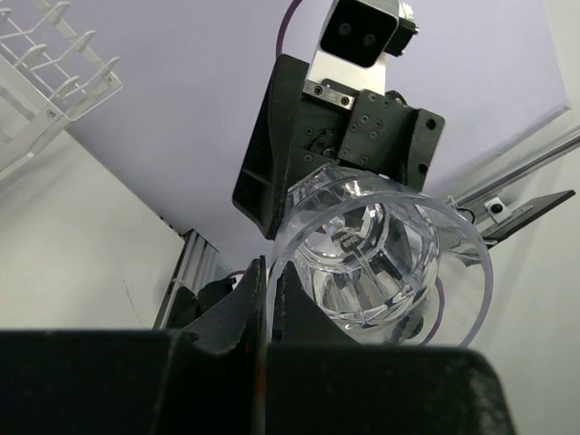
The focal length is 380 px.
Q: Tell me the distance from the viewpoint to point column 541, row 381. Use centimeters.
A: 137.9 cm.
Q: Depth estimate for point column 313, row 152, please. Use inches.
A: 9.9 in.
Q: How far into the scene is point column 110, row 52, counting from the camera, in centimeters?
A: 68.8 cm.
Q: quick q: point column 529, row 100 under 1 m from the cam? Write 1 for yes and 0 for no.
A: 1
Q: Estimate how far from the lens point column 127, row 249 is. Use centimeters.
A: 69.3 cm.
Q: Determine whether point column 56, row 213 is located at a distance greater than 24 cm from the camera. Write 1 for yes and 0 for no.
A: 1
